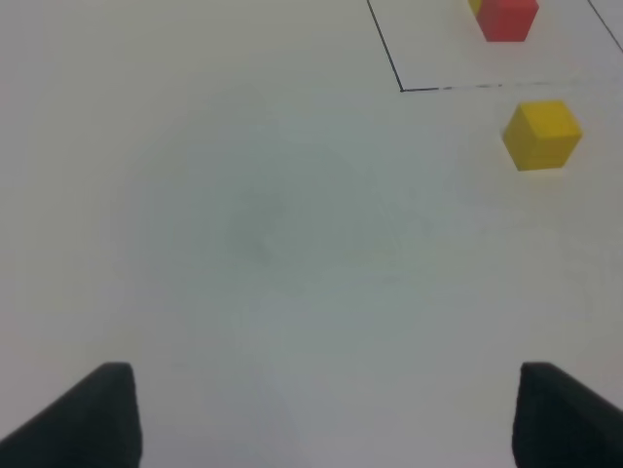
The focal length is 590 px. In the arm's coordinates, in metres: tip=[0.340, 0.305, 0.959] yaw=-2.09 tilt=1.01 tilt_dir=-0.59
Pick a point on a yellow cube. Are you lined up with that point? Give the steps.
Yellow cube: pixel (543, 132)
Going straight down, the gripper lands: below the picture
Offset right in the picture ≈ 0.196 m
Offset up in the picture ≈ 0.280 m
Picture right, in the arm's axes = (cos(yaw), sin(yaw)) = (cos(-2.09), sin(-2.09)) = (-0.496, -0.868)
Picture up, in the arm's axes = (-sin(yaw), cos(yaw)) = (0.868, -0.496)
Move = offset right × picture right + offset up × picture up = 0.196 × (-0.496, -0.868) + 0.280 × (0.868, -0.496) = (0.146, -0.309) m
New position = tip + move = (0.340, 0.305) + (0.146, -0.309) = (0.486, -0.004) m
Distance to move = √(0.146² + (-0.309)²) = 0.342 m
Lined up (within 0.02 m)? 0.342 ≥ 0.02, so no
